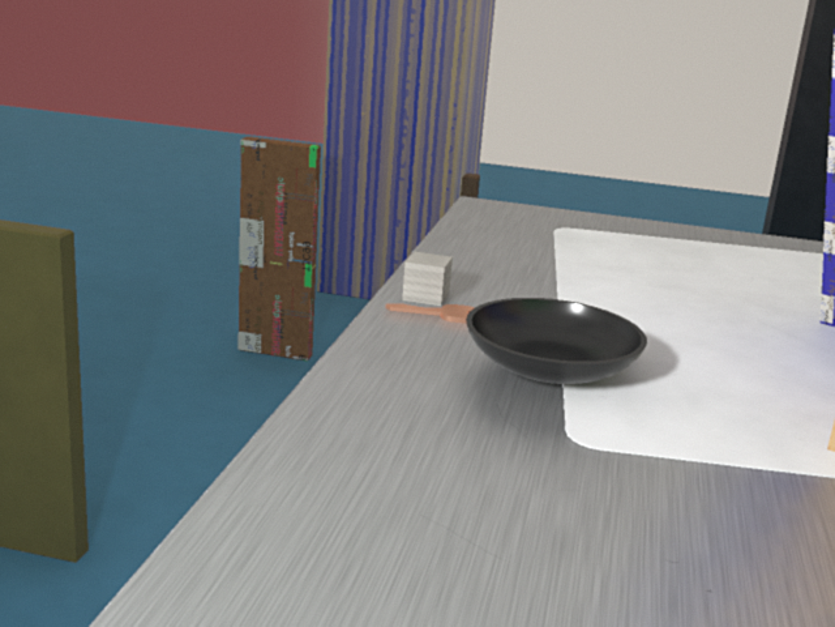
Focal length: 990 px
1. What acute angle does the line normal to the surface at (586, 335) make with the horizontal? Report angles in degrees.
50
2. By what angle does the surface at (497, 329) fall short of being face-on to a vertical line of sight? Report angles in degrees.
42
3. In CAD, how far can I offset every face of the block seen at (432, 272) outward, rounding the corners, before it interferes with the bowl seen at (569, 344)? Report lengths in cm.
5.6
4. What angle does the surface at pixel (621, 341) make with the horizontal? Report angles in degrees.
50
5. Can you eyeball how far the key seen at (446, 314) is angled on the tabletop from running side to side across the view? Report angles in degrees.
6
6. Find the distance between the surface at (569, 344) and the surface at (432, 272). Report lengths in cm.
10.1
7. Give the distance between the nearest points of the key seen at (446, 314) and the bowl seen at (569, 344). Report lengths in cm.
3.0
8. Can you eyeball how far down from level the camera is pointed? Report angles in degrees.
20
